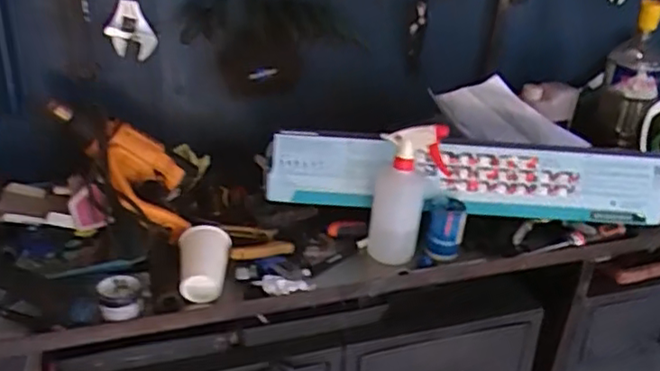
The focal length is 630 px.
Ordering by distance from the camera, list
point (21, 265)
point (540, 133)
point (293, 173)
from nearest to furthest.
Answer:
point (21, 265), point (293, 173), point (540, 133)

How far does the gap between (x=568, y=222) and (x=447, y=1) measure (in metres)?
0.45

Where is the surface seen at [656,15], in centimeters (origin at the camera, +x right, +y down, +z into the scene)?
(58.8, -30.6, 113.9)

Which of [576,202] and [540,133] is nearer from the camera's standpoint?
[576,202]

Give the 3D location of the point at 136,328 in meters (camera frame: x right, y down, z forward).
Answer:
(-0.237, 0.175, 0.777)

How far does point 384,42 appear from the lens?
3.609 ft

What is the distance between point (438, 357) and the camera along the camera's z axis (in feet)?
3.36

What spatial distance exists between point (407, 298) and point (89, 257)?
1.575 feet

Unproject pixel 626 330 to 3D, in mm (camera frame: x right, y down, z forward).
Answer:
(534, 261, 1141)

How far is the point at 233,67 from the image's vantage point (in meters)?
1.05

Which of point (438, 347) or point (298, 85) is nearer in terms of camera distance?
point (438, 347)

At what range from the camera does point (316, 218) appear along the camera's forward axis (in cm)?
99.9

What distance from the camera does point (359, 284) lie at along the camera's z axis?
2.933 ft

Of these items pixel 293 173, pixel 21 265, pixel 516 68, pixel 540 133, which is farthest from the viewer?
pixel 516 68

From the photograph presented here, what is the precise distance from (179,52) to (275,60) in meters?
0.16

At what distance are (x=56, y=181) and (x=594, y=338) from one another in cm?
96.8

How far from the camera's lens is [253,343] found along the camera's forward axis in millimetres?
932

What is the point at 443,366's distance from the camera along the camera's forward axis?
1041mm

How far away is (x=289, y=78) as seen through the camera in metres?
1.12

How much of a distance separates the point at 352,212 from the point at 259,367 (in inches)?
10.83

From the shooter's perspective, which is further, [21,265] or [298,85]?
[298,85]

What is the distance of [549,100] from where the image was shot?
1.20 m

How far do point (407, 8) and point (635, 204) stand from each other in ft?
1.62
